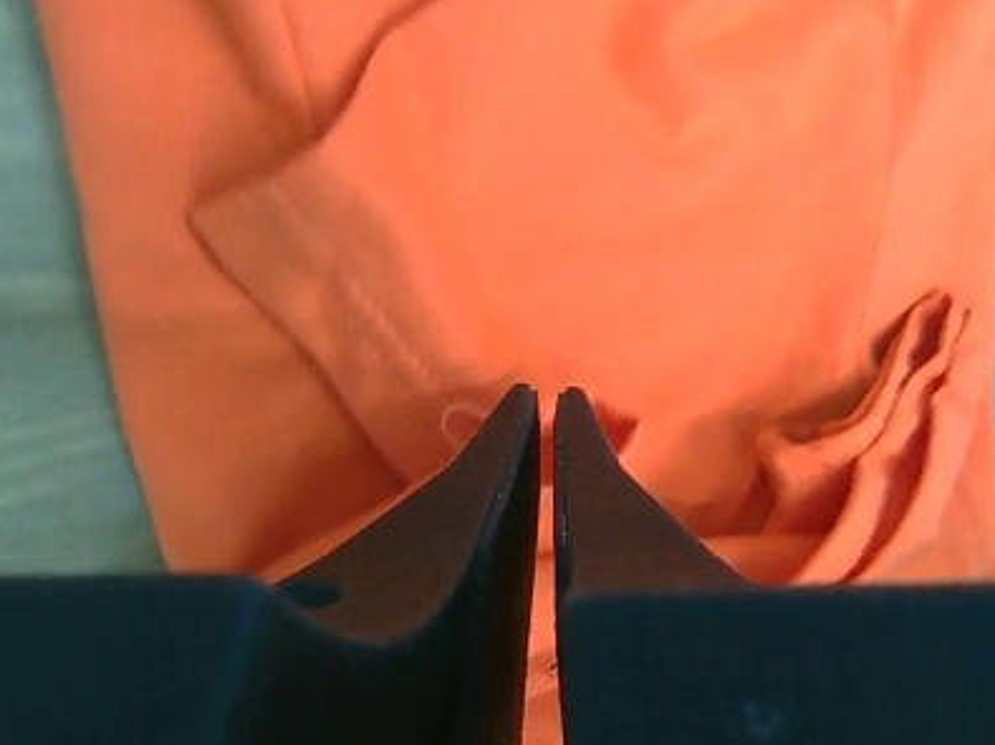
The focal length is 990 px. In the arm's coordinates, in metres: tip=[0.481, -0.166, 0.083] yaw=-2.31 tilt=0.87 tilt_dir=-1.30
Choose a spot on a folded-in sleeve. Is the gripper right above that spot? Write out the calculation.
Folded-in sleeve: at (314, 261)
Where the gripper would land: (427, 334)
Error right in the image ≈ -0.019 m
Error up in the image ≈ 0.015 m
Image right, in the arm's axes = (cos(yaw), sin(yaw)) = (cos(-2.31), sin(-2.31)) = (-0.674, -0.739)
Image up, in the arm's axes = (-sin(yaw), cos(yaw)) = (0.739, -0.674)
Move = error right · image right + error up · image up = -0.019 · (-0.674, -0.739) + 0.015 · (0.739, -0.674) = (0.024, 0.004) m
Goal = tip + move = (0.481, -0.166) + (0.024, 0.004) = (0.505, -0.162) m
Distance to move = √(0.024² + 0.004²) = 0.024 m
Lined up (within 0.02 m)? 0.024 ≥ 0.02, so no
